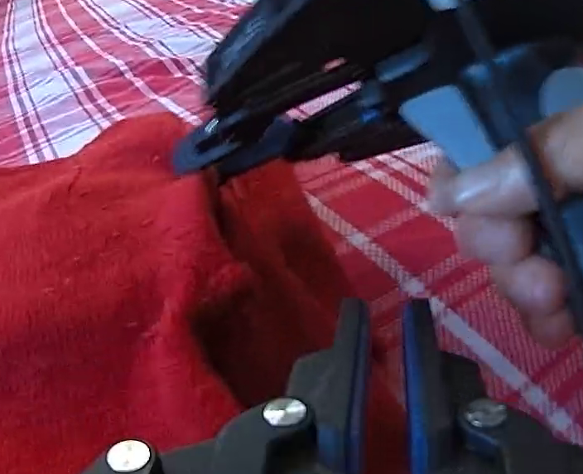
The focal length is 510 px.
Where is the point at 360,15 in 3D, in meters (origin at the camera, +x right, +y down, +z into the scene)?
(0.018, -0.063, 0.133)

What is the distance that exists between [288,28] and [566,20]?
8.2 cm

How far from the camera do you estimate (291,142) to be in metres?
0.23

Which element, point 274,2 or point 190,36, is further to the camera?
point 190,36

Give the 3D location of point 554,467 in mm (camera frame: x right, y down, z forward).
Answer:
(36, 34, 60)

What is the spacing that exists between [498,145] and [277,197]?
128mm

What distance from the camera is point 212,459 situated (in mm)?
70

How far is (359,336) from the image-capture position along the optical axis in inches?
4.08

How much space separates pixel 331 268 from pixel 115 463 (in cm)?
16.2

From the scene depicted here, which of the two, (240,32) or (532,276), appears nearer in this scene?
(532,276)

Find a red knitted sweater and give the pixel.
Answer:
[43, 310]

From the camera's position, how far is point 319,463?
0.241ft

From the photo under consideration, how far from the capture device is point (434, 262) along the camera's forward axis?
23.6 centimetres

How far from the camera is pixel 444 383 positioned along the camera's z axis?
8.6 centimetres

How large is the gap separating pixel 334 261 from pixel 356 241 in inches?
1.09

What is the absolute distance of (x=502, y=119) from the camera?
0.13 metres

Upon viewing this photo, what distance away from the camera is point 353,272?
23.8 centimetres
